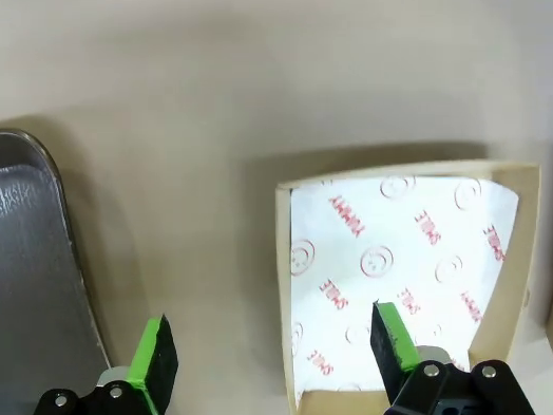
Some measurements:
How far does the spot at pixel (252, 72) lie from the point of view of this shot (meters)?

0.165 meters

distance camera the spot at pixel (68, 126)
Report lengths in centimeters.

16.5 centimeters

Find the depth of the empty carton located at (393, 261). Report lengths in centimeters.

19.4 centimeters

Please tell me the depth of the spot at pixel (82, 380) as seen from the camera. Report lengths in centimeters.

20.2 centimeters

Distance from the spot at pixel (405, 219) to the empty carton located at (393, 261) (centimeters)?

2.4 centimeters

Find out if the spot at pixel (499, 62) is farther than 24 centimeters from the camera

Nope

